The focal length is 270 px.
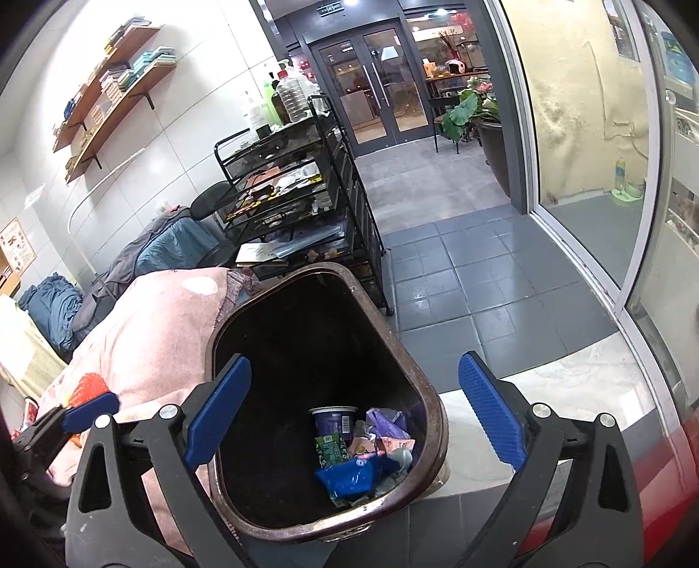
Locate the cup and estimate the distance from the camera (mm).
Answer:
[334,422], 425 mm

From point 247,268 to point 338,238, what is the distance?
0.949 feet

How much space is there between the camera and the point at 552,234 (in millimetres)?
1082

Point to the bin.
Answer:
[437, 433]

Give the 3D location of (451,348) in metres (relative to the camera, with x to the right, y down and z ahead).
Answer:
(0.353, 0.241, 0.919)

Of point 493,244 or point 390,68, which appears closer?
point 493,244

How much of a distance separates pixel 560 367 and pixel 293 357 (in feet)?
2.716

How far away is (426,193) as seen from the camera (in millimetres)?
2149

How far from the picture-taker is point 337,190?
719 mm

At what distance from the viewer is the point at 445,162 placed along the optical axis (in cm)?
260.6

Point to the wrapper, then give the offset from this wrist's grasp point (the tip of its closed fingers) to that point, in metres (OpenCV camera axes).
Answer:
(350,474), offset (-0.008, 0.219, 0.163)

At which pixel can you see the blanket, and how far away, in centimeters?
(153, 328), 28.7 centimeters

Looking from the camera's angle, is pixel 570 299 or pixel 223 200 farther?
pixel 570 299

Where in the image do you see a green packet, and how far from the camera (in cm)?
(330, 450), 36.3 cm

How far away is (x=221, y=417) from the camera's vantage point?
7.7 centimetres

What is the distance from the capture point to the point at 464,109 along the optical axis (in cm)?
144.6

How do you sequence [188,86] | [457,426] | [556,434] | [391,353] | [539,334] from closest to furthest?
[556,434] < [391,353] < [457,426] < [539,334] < [188,86]

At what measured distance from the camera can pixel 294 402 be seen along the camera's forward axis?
1.400 feet

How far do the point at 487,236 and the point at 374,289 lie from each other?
2.481 feet

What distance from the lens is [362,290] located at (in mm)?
285

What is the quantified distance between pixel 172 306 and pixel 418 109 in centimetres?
434.2

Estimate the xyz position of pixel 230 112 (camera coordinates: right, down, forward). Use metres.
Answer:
(-0.602, -0.820, 1.003)
